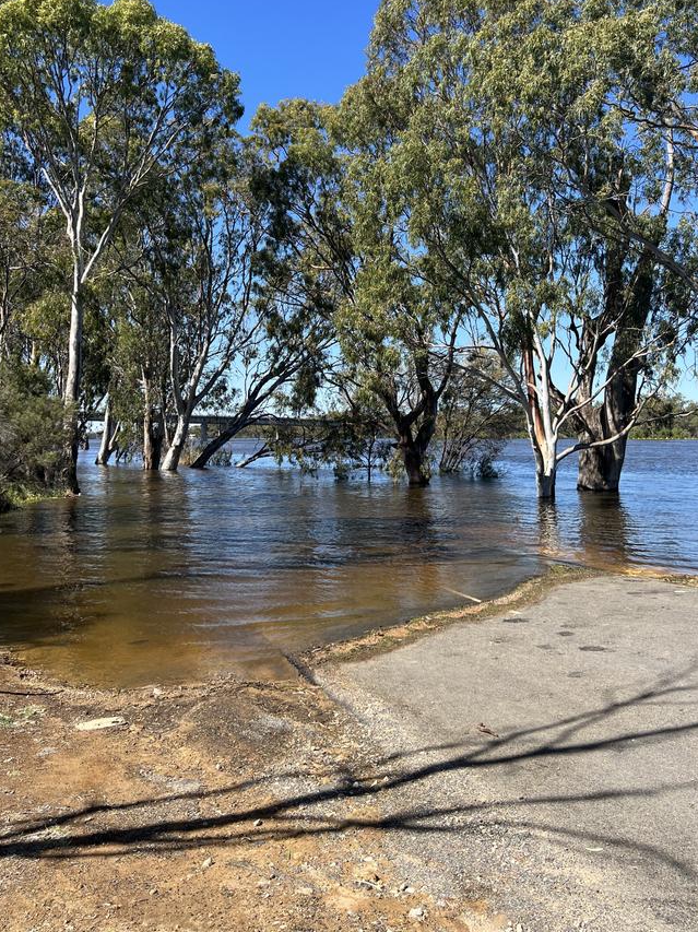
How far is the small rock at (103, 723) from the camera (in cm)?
519.9
